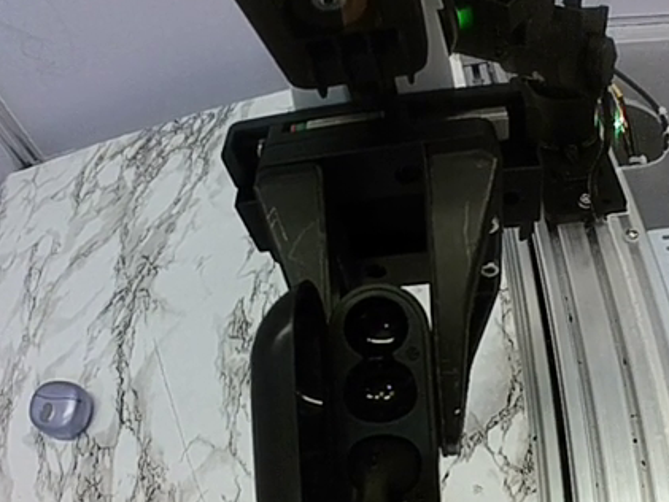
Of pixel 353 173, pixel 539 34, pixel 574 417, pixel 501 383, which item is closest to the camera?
pixel 353 173

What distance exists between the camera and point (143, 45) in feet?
2.11

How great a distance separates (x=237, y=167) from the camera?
171 mm

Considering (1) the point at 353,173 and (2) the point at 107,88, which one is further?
(2) the point at 107,88

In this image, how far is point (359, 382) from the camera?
0.395ft

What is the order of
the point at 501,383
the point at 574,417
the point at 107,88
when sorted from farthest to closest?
the point at 107,88, the point at 501,383, the point at 574,417

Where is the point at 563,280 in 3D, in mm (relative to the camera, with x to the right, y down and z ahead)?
(165, 21, 364)

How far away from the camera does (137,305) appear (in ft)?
1.55

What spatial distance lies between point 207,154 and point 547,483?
1.563ft

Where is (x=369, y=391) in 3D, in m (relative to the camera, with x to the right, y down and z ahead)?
(0.008, 0.032, 0.120)

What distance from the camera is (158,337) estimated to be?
0.44 m

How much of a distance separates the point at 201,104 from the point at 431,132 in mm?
630

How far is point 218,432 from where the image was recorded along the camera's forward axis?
0.37 meters

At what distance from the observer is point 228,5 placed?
59.6 cm

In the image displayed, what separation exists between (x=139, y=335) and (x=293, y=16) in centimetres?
40.3

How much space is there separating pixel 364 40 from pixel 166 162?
0.54 metres

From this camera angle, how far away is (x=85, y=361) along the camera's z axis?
1.477 ft

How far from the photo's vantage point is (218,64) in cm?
66.1

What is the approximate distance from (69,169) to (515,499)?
2.212ft

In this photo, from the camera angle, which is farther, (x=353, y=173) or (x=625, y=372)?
(x=625, y=372)

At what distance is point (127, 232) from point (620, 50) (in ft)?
1.88

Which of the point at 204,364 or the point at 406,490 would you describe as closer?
the point at 406,490

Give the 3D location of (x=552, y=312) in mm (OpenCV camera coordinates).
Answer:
(151, 43, 351)
